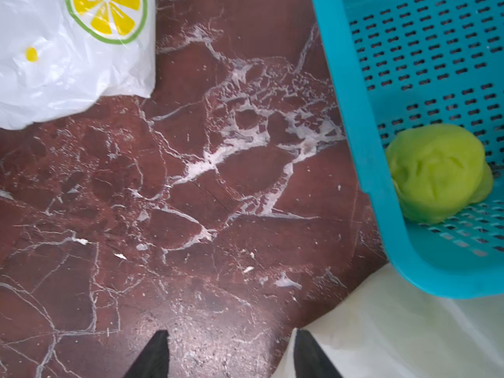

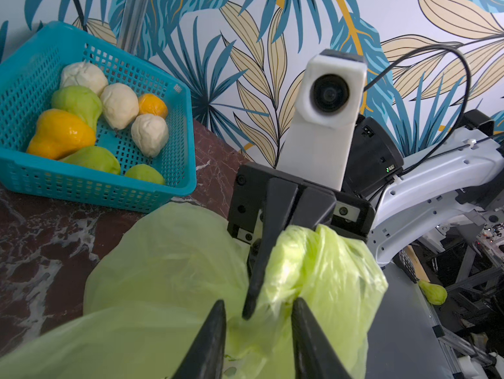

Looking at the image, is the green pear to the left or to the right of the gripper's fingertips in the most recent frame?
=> left
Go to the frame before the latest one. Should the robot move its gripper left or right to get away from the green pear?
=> left
